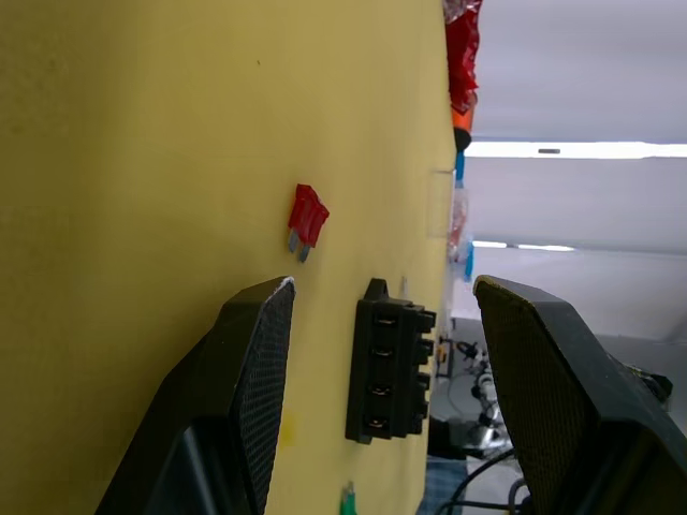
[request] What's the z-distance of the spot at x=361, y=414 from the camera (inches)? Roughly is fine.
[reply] 8 inches
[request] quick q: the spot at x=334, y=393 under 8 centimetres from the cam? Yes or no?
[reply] no
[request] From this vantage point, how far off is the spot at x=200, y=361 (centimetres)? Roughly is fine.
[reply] 6 centimetres
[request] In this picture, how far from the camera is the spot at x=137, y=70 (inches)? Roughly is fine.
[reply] 3 inches
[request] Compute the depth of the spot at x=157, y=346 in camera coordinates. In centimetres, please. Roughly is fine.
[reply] 8 centimetres
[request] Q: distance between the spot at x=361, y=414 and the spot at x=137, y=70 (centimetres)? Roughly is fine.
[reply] 17 centimetres
